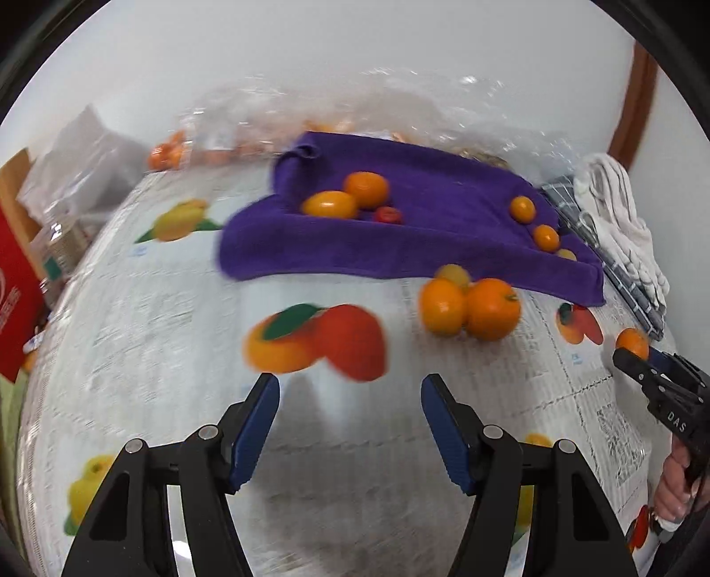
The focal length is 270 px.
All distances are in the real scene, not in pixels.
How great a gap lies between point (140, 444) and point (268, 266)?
138mm

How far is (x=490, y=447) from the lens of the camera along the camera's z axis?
6.6 centimetres

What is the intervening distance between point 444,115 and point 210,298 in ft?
1.331

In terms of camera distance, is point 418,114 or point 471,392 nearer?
point 471,392

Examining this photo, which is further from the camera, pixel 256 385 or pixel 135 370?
pixel 135 370

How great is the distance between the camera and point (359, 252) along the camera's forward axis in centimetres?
18.0

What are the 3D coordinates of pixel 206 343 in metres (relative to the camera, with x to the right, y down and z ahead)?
(-0.085, 0.021, 0.143)

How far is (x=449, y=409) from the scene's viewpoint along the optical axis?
0.280ft

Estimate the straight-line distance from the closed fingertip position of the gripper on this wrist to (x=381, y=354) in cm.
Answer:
3.2

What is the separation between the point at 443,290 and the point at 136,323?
20.2cm

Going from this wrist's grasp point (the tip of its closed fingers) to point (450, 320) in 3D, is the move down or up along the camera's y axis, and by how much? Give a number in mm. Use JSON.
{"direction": "up", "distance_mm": 27}

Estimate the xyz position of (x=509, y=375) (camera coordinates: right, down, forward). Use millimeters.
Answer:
(106, 45, 157)

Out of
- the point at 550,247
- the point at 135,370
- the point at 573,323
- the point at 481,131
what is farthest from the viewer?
the point at 481,131

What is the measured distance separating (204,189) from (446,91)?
367 mm

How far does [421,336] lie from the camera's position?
0.550 feet

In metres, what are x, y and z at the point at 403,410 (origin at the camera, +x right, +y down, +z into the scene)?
(0.028, 0.055, 0.136)

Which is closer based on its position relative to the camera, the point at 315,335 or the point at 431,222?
the point at 315,335

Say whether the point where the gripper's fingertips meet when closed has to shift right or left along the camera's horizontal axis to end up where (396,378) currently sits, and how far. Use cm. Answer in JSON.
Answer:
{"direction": "right", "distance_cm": 2.6}

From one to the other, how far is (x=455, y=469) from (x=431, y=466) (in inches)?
2.30

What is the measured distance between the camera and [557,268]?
0.651 ft

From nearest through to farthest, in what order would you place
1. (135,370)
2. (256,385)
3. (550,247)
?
1. (256,385)
2. (135,370)
3. (550,247)

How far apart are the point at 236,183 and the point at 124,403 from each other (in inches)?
9.47

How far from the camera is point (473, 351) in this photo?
166mm

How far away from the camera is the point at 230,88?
0.794ft

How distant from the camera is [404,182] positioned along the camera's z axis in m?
0.289

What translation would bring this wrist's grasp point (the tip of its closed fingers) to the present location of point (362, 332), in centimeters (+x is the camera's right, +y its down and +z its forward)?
(0.7, -2.0, 3.3)

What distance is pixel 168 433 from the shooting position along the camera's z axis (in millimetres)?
107
